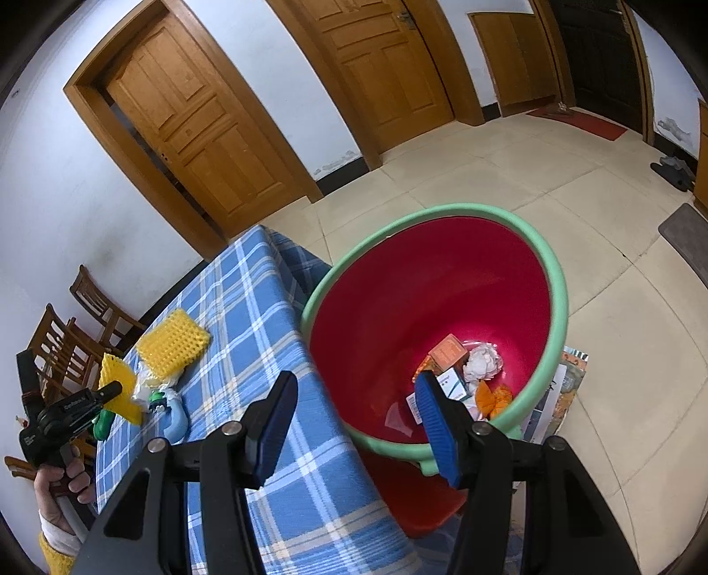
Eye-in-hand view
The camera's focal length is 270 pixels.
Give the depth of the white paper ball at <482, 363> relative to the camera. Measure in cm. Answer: approximately 34.2 centimeters
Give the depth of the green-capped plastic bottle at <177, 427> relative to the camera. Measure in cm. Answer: approximately 20.6 centimeters
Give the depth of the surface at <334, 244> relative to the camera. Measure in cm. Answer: approximately 131.7 centimeters
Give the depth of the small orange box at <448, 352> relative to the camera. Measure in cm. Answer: approximately 39.7 centimeters
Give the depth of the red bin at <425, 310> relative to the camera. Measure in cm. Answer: approximately 38.4 centimeters
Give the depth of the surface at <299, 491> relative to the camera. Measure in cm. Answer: approximately 14.1 centimeters
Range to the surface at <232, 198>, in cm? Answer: approximately 181.1 centimeters
